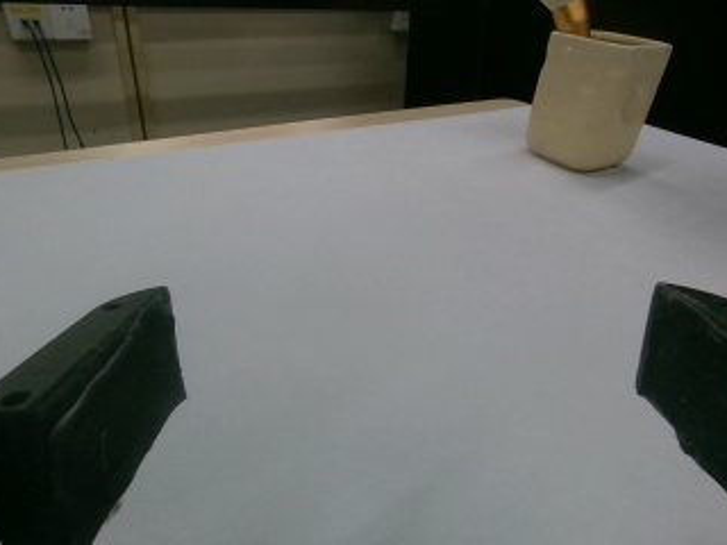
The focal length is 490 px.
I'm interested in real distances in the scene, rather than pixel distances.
[request] What is the direct line distance between point x=412, y=314 and point x=539, y=185? Answer in a sentence.
[reply] The segment joining point x=412, y=314 and point x=539, y=185 has a length of 228 millimeters.
[request] Depth check: which is nearer the camera, point x=128, y=196 or point x=612, y=151? Answer in a sentence.
[reply] In the comparison between point x=128, y=196 and point x=612, y=151, the closer to the camera is point x=128, y=196.
[request] Estimate depth: point x=684, y=269. Answer in a sentence.
[reply] The distance from the camera to point x=684, y=269 comes out to 319 millimeters.
[request] How far back from the lens is point x=394, y=87? Answer in a sentence.
[reply] In this image, the depth of point x=394, y=87 is roughly 1917 millimeters.
